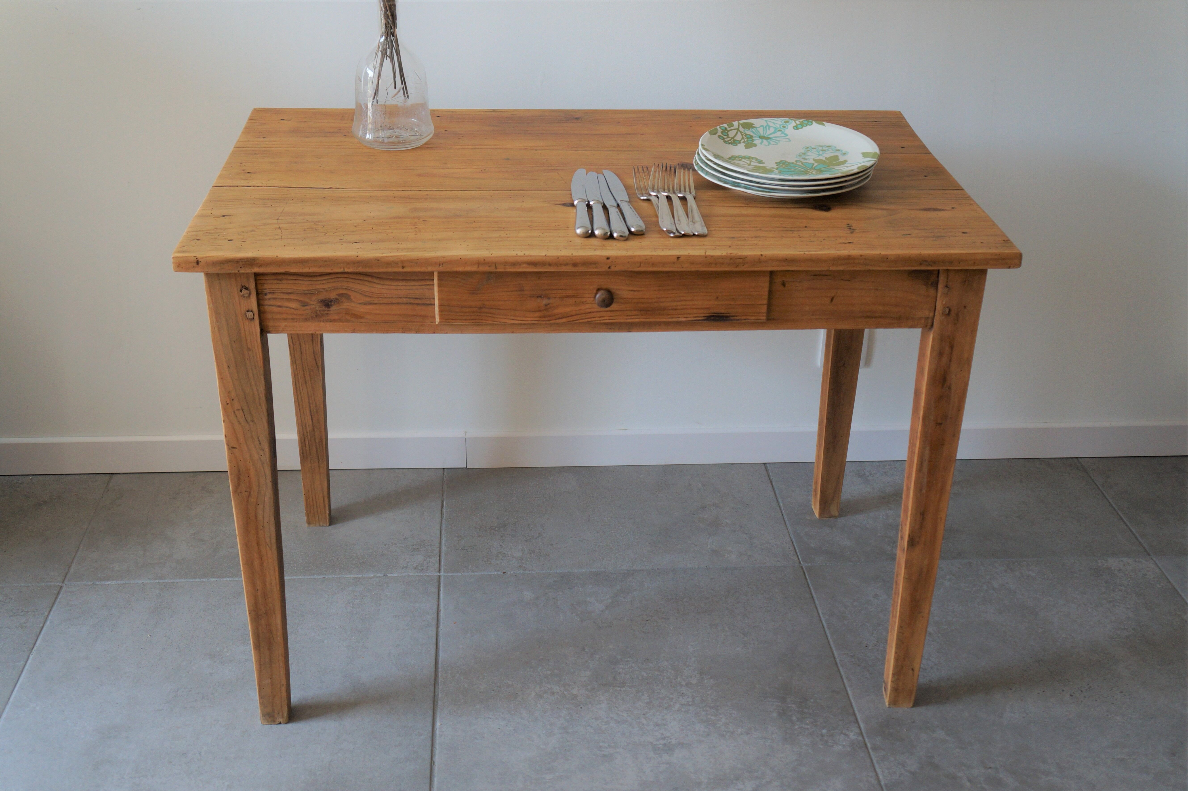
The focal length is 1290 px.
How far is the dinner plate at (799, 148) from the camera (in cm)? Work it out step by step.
Endpoints: (698, 147), (877, 147)
True span ≈ 23.9 cm
Apparent span = 877 - 698 = 179 px
Depth = focal length × true span / apparent span = 1290 × 23.9 / 179 = 172.2 cm
